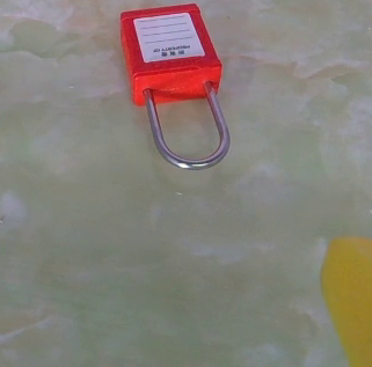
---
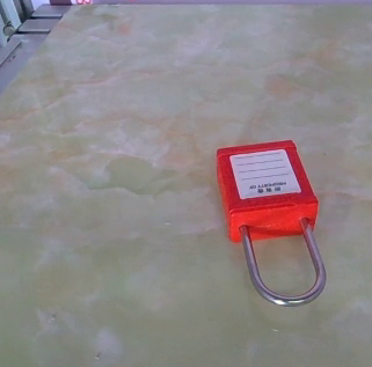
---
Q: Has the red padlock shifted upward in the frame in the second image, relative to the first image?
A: no
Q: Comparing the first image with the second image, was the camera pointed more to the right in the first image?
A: yes
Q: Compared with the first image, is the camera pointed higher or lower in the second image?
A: higher
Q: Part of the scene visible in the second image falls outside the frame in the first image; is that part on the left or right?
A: left
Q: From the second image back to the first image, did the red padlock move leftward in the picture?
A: yes
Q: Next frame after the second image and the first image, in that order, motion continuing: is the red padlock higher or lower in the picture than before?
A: higher
